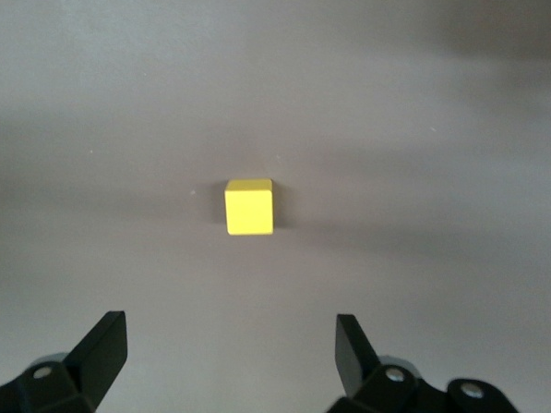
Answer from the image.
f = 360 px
wrist-cam vertical offset from the tool axis to the yellow block = 3 cm up
TCP approach offset of the yellow block = 22 cm
